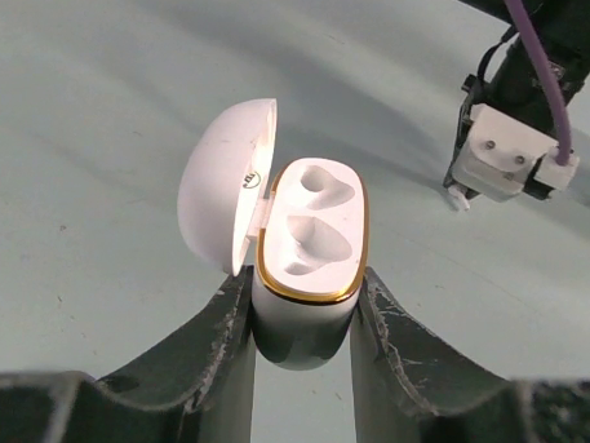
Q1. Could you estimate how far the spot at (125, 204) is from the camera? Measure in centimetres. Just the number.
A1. 43.5

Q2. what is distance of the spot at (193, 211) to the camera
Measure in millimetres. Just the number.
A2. 107

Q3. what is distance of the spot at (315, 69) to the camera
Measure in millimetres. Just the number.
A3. 558

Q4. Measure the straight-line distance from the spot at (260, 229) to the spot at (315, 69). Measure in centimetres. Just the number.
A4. 46.7

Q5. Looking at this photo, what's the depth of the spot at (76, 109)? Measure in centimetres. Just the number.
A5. 47.5

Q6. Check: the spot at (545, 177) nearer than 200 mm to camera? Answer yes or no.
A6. no

